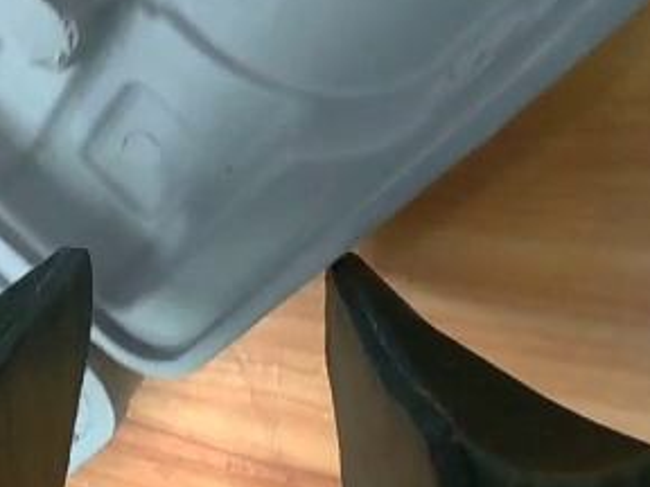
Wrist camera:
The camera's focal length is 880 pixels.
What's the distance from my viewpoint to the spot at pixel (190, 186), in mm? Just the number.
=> 151
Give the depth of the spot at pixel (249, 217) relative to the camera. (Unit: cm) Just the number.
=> 14.3
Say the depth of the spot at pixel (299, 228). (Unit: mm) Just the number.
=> 134
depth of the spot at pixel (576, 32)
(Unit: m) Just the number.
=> 0.099
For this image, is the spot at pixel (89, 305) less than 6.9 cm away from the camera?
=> No.
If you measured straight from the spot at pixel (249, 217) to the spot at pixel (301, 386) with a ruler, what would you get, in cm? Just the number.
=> 4.9
